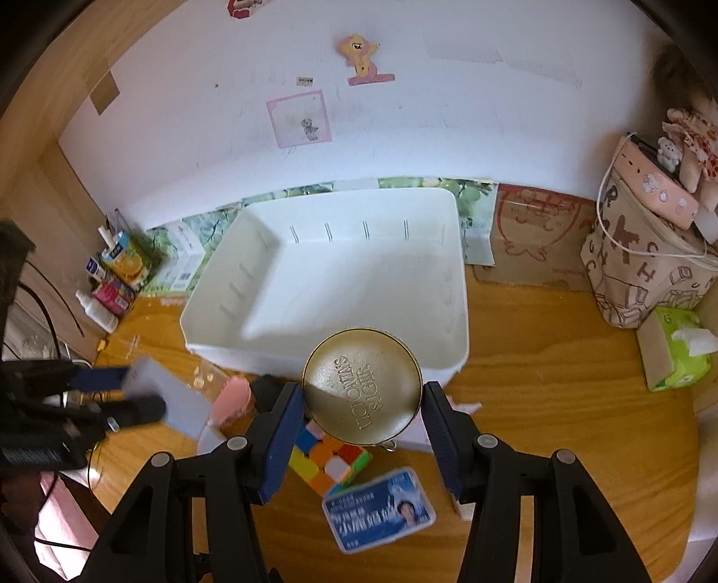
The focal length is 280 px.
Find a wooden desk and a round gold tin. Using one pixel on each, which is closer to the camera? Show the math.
Wooden desk: pixel (561, 395), depth: about 24.4 cm
Round gold tin: pixel (362, 387), depth: about 11.3 cm
Comparison: 11.3 < 24.4
Answer: round gold tin
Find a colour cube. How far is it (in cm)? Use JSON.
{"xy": [330, 462], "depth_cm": 20.8}
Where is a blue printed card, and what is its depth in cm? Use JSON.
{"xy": [379, 511], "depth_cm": 19.5}
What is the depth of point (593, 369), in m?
0.247
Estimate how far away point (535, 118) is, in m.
0.207
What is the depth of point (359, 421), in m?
0.111
